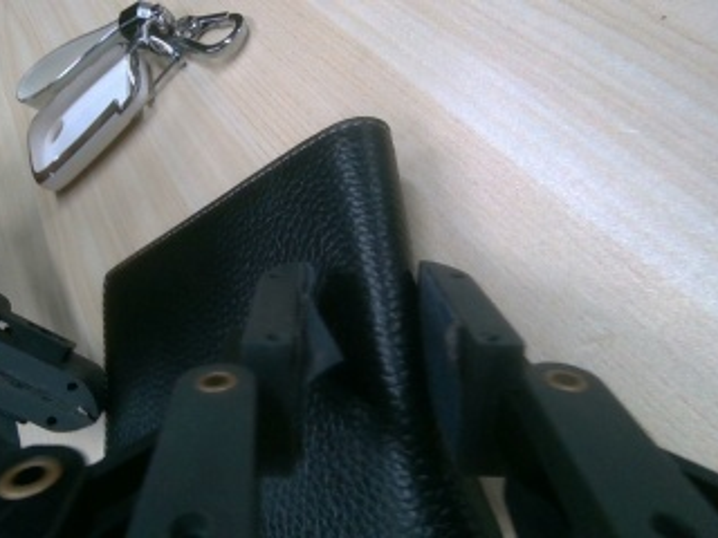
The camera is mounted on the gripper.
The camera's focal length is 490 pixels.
Point to a snap hook, then give the depth in m.
(99, 79), 0.204 metres

